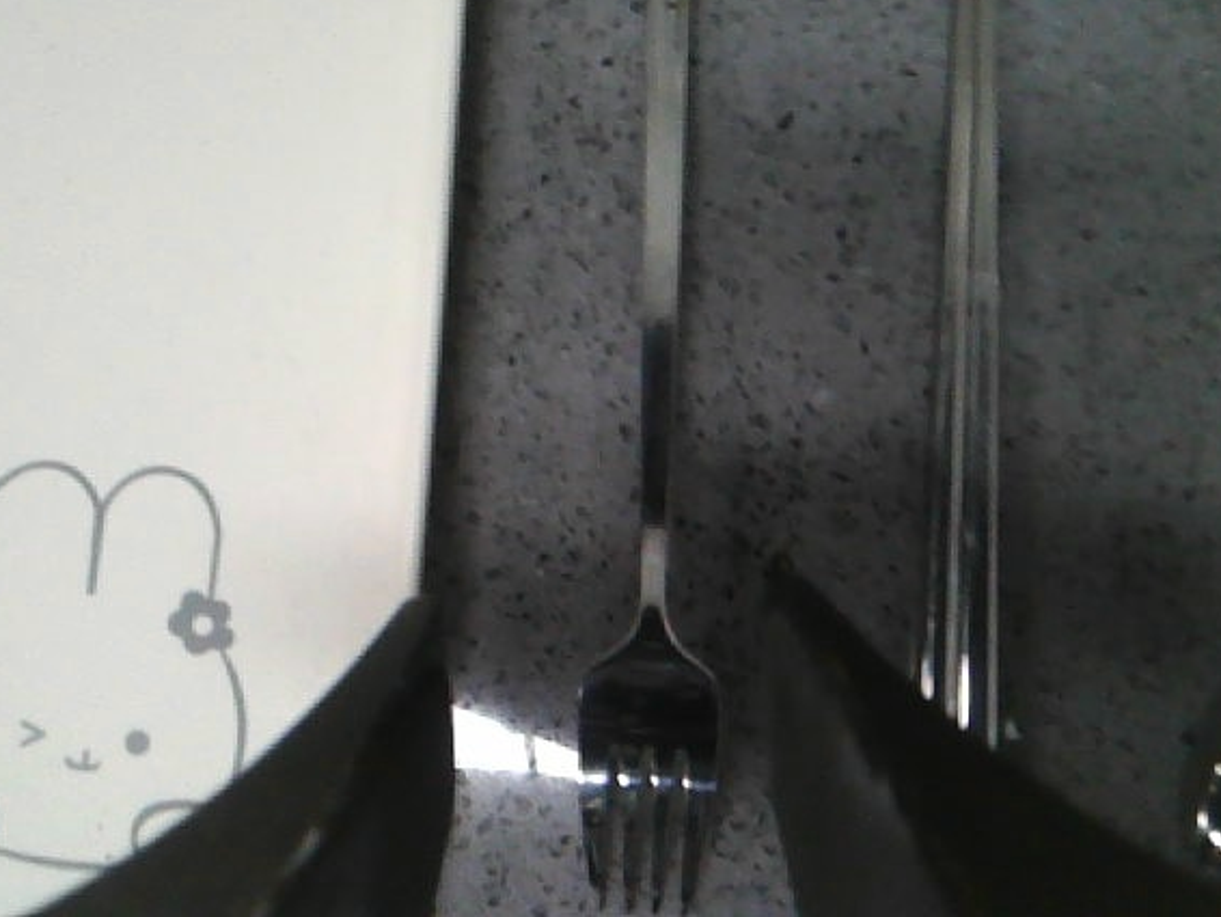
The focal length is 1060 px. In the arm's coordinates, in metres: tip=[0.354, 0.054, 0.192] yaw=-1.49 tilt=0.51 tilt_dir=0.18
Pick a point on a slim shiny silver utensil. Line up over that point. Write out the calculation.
Slim shiny silver utensil: at (956, 674)
Going straight down, the gripper lands at: (638, 615)
Gap right in the image: about 0.055 m
Gap up in the image: about -0.011 m
Image right, in the arm's axes = (cos(yaw), sin(yaw)) = (cos(-1.49), sin(-1.49)) = (0.081, -0.997)
Image up, in the arm's axes = (-sin(yaw), cos(yaw)) = (0.997, 0.081)
Move = gap right * image right + gap up * image up = 0.055 * (0.081, -0.997) + (-0.011) * (0.997, 0.081) = (-0.007, -0.056) m
New position = tip + move = (0.354, 0.054) + (-0.007, -0.056) = (0.347, -0.002) m
Length of the move = sqrt((-0.007)^2 + (-0.056)^2) = 0.056 m
Lined up already (within 0.02 m)? 0.056 >= 0.02, so no
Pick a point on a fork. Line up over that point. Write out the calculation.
Fork: at (650, 700)
Going straight down, the gripper lands at: (638, 615)
Gap right in the image: about 0.002 m
Gap up in the image: about -0.013 m
Image right, in the arm's axes = (cos(yaw), sin(yaw)) = (cos(-1.49), sin(-1.49)) = (0.081, -0.997)
Image up, in the arm's axes = (-sin(yaw), cos(yaw)) = (0.997, 0.081)
Move = gap right * image right + gap up * image up = 0.002 * (0.081, -0.997) + (-0.013) * (0.997, 0.081) = (-0.013, -0.003) m
New position = tip + move = (0.354, 0.054) + (-0.013, -0.003) = (0.341, 0.051) m
Length of the move = sqrt((-0.013)^2 + (-0.003)^2) = 0.013 m
Lined up already (within 0.02 m)? 0.013 < 0.02, so yes
